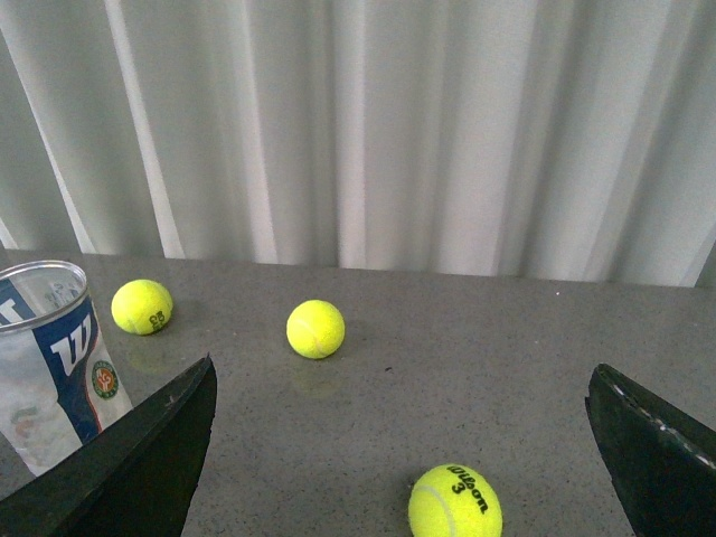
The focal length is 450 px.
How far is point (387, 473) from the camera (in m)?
0.396
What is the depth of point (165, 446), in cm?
7.8
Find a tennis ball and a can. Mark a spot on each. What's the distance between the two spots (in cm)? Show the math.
Tennis ball: at (453, 502), depth ≈ 30.9 cm
Can: at (63, 394), depth ≈ 27.6 cm
Gap in the image plane ≈ 26.5 cm
Depth gap = 30.9 − 27.6 = 3.3 cm
Straight-line distance = √(gap in the image plane² + depth gap²) = √(26.5² + 3.3²) = 26.7 cm
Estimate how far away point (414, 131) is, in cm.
62.9
